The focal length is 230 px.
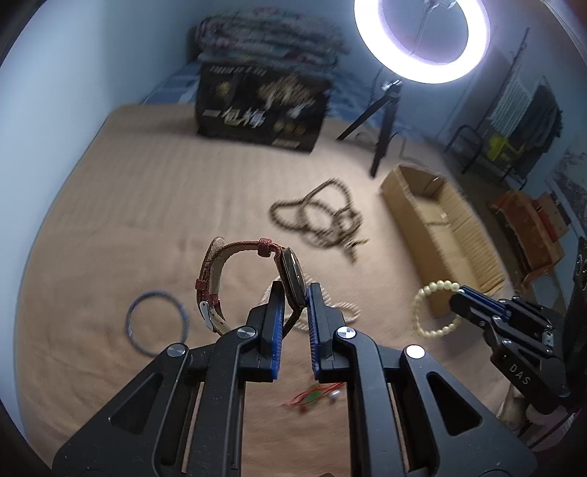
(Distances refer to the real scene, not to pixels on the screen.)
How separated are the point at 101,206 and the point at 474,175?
2525mm

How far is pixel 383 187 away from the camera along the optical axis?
381 mm

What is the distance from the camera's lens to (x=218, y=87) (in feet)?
1.046

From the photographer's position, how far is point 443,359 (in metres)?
0.225

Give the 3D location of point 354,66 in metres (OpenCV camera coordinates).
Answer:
(0.447, -1.217, 1.293)

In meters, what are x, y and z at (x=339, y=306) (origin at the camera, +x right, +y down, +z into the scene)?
(0.053, 0.086, 0.247)

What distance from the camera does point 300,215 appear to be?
31.5 cm

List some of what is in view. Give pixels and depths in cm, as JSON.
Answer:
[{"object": "wristwatch", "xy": [292, 277], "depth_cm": 10.3}]

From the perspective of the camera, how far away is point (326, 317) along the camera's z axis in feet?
0.278

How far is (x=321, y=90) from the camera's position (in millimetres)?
335

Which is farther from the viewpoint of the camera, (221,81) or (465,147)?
(465,147)

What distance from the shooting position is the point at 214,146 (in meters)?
0.369

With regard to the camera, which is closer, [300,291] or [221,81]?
[300,291]

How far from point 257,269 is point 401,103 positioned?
1981mm

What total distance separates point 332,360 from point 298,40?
117.3 cm

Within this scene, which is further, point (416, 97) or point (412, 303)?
point (416, 97)

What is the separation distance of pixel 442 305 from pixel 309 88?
1.302 ft

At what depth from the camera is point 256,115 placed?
36.3 centimetres
